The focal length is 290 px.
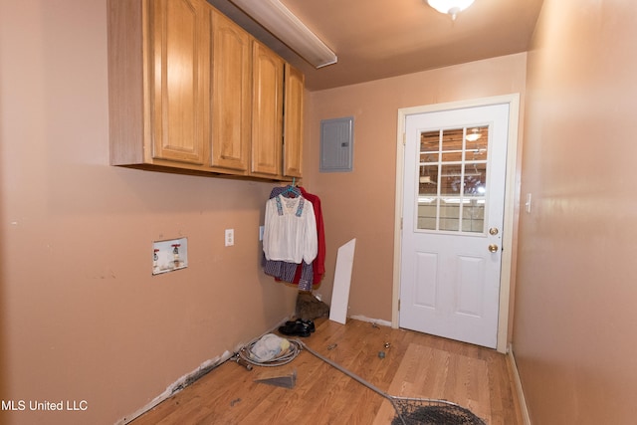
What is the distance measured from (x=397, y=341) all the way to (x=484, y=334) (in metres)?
0.76

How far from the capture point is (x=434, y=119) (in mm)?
2746

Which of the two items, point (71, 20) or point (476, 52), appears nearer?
point (71, 20)

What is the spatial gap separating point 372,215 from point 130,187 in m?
2.15

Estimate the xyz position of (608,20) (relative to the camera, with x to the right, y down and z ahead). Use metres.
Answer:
(0.92, -0.61, 0.92)

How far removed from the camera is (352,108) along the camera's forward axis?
3117 millimetres

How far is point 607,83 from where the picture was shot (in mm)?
919

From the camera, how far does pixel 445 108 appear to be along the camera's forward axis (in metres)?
2.67

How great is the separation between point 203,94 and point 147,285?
3.90 ft

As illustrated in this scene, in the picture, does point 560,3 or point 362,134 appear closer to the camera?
point 560,3

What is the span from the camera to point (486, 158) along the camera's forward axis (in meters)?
2.56

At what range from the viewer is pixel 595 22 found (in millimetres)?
1028

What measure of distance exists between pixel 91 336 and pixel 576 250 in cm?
225

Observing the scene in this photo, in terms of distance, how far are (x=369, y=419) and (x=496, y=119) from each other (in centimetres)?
248

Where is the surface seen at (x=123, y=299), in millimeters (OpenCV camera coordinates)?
(-1100, 489, 1654)

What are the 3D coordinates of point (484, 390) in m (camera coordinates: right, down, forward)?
(1.15, 1.24, 2.04)

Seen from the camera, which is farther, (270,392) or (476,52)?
(476,52)

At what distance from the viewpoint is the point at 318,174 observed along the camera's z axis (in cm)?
335

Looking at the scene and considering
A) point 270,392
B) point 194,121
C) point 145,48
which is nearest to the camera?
point 145,48

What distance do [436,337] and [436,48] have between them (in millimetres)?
2554

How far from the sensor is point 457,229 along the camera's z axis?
2.69 meters

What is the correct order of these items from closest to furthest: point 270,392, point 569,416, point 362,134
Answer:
1. point 569,416
2. point 270,392
3. point 362,134

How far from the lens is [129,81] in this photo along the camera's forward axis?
4.71 ft
